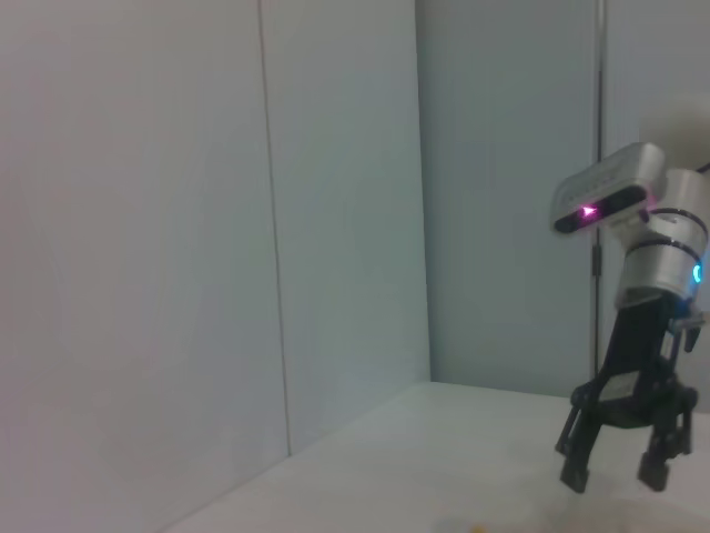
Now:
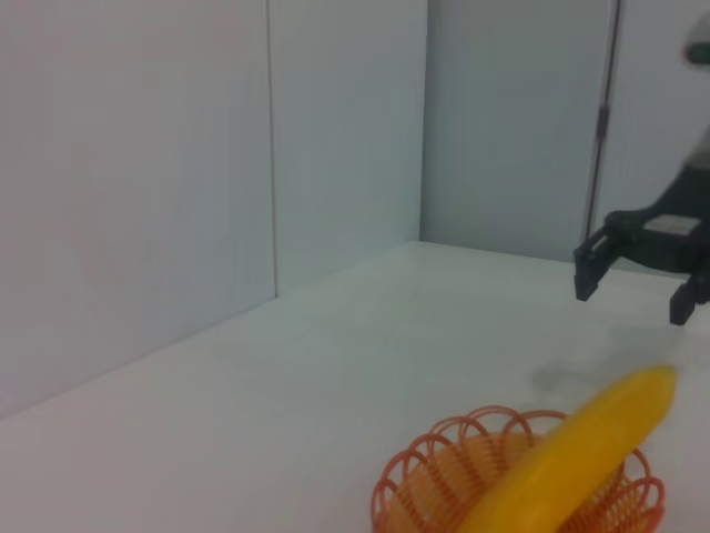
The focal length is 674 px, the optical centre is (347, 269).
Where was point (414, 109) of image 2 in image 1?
[414, 255]
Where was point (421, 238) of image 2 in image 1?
[431, 376]
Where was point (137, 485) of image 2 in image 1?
out of view
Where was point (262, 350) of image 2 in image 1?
[276, 518]
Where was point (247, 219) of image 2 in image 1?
[258, 380]
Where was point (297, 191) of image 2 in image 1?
[305, 347]
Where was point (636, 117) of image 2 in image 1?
hidden
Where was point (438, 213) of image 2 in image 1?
[447, 352]
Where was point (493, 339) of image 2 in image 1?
[510, 491]
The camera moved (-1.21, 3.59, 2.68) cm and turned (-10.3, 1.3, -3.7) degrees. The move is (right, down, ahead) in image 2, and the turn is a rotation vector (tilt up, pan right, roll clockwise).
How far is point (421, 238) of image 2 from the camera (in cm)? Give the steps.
In image 1: (431, 376)
Lens distortion: small
With the camera's turn undone = (431, 376) rotated by (10.3, -1.3, 3.7) degrees = (411, 259)
Parallax in y = 259 - 238 = 21 px
Pixels from centre = 259 - 269 = -10 px
Depth = (focal length * move down - pixels from centre * move ahead) / parallax = (674 * 3.59 - (-10) * 2.68) / 21 = (2419.66 - (-26.8)) / 21 = 2446.46 / 21 = 116.5 cm
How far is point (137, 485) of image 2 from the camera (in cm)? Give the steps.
In image 1: out of view, so can't triangulate
Estimated depth: about 45.7 cm
